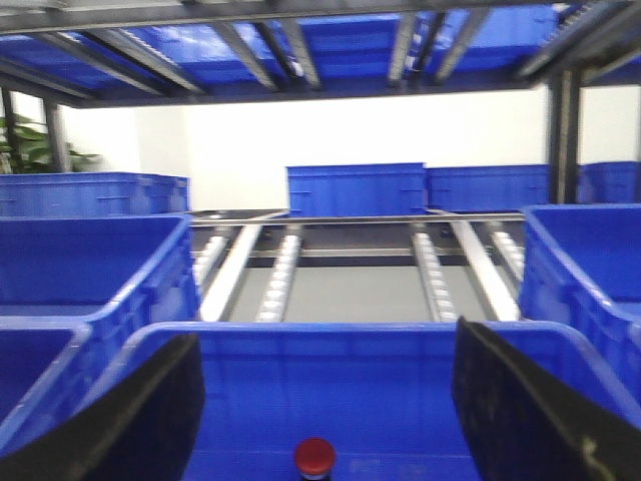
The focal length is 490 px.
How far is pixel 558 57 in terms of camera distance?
60.51 inches

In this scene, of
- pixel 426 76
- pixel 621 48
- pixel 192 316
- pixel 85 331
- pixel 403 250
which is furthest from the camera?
pixel 426 76

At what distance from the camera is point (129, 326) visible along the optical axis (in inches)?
22.62

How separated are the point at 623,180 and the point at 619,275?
0.971 meters

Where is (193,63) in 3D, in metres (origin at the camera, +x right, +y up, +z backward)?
(-0.436, 0.555, -1.648)

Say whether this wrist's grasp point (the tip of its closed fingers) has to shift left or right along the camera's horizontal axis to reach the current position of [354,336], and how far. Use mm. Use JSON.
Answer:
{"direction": "right", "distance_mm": 28}

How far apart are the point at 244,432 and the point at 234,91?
5.324 ft

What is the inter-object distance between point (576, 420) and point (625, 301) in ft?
2.671

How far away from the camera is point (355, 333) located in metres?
0.471

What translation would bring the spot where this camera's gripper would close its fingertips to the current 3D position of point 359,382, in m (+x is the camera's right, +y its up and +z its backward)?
(0.034, -0.120, -0.374)

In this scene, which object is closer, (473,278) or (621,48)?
(473,278)

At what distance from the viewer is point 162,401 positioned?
0.302 feet

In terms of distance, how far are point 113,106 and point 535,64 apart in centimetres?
158.9

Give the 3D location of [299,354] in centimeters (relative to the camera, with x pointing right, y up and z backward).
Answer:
(-2.4, -12.3, -48.5)

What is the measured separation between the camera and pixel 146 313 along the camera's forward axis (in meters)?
0.614

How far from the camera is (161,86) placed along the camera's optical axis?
6.260 ft

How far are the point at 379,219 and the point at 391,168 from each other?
0.329 metres

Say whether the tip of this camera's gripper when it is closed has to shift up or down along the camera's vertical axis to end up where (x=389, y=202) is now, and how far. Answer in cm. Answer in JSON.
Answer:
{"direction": "up", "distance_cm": 11.1}

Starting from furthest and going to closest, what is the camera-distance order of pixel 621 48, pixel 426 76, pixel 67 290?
pixel 426 76
pixel 621 48
pixel 67 290

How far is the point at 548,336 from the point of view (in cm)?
45.4

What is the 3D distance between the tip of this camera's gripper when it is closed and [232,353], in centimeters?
39.6

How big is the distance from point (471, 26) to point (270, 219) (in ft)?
2.292

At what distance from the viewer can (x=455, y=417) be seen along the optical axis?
498 millimetres

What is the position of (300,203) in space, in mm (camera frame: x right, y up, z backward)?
(-69, 77, -1441)

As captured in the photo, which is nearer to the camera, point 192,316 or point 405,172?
point 192,316

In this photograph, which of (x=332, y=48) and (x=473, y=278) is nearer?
(x=473, y=278)

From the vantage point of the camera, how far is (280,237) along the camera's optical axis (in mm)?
1118
